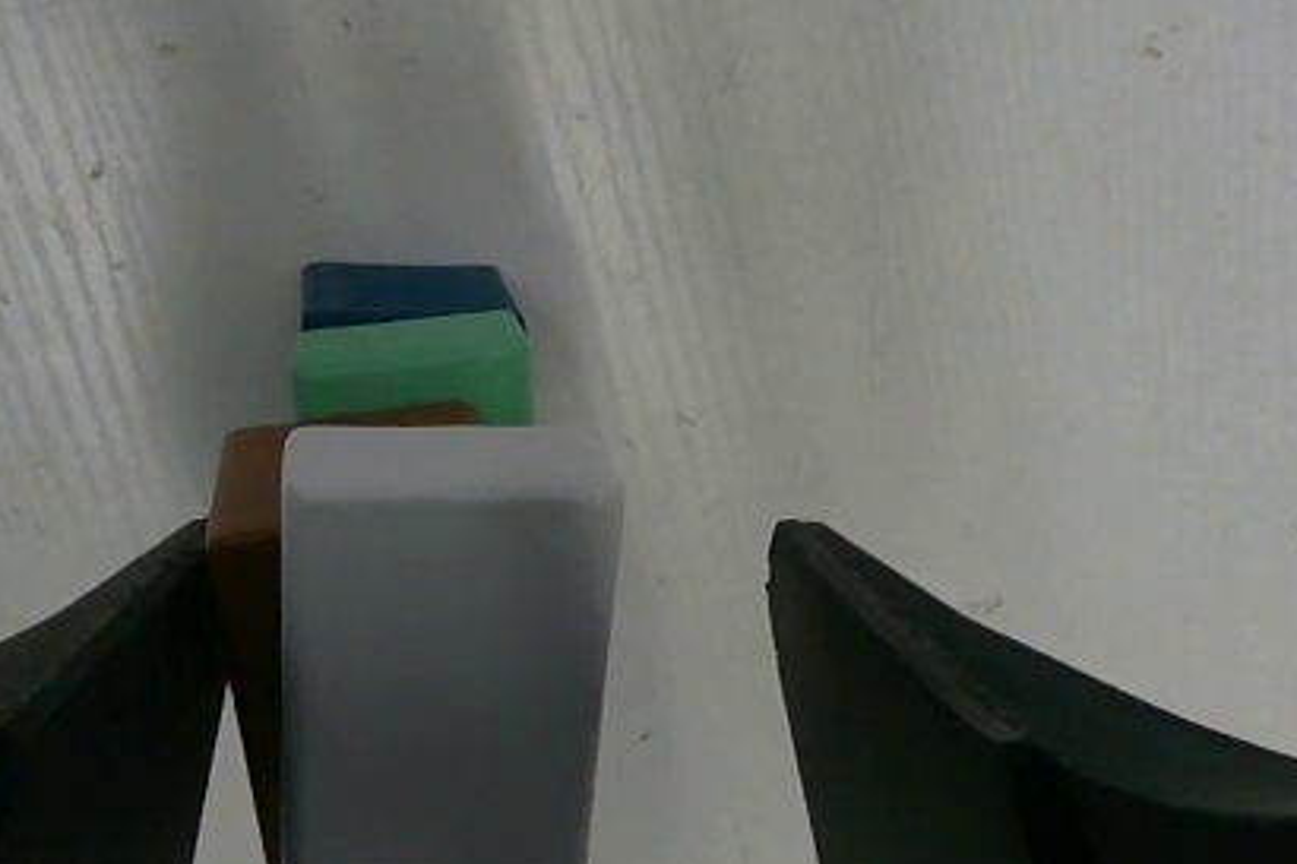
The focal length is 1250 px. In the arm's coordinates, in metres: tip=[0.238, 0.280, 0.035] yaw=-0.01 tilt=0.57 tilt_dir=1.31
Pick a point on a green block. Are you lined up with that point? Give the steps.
Green block: pixel (355, 368)
Going straight down, the gripper lands at: (513, 520)
Gap right in the picture ≈ -0.018 m
Gap up in the picture ≈ 0.017 m
Picture right, in the arm's axes = (cos(yaw), sin(yaw)) = (cos(-0.01), sin(-0.01)) = (1.000, -0.010)
Picture up, in the arm's axes = (-sin(yaw), cos(yaw)) = (0.010, 1.000)
Move = gap right × picture right + gap up × picture up = -0.018 × (1.000, -0.010) + 0.017 × (0.010, 1.000) = (-0.018, 0.017) m
New position = tip + move = (0.238, 0.280) + (-0.018, 0.017) = (0.220, 0.297) m
Distance to move = √((-0.018)² + 0.017²) = 0.025 m
Lined up (within 0.02 m)? 0.025 ≥ 0.02, so no
